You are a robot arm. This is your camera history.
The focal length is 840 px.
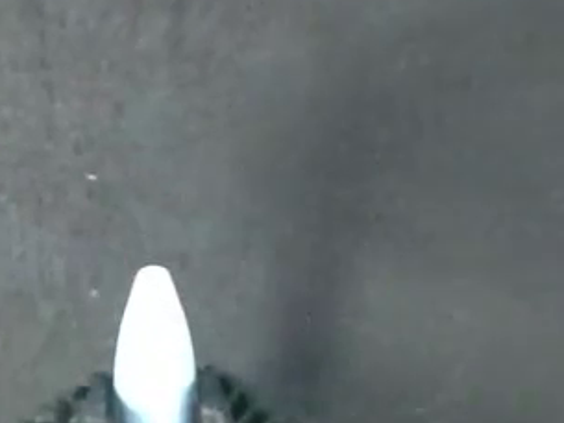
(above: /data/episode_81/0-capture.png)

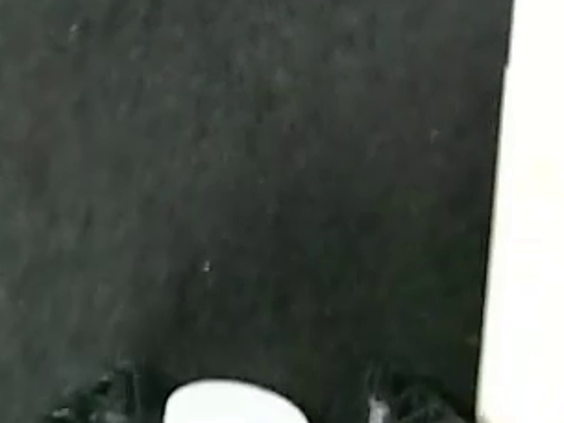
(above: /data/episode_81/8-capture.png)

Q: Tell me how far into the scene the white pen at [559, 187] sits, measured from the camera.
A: 10.5 cm
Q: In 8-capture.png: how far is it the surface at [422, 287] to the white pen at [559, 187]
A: 2.2 cm
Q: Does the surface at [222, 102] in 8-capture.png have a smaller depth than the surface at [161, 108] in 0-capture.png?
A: Yes
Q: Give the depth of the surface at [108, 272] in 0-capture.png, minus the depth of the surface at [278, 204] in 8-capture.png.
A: 4.4 cm
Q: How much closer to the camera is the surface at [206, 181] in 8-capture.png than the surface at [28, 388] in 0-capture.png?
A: 5.2 cm
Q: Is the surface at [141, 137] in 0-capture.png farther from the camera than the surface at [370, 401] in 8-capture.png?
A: Yes
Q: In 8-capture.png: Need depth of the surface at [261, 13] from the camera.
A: 10.6 cm
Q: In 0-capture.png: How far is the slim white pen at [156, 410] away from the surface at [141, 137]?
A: 5.0 cm
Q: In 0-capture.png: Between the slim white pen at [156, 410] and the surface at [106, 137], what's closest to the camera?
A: The slim white pen at [156, 410]
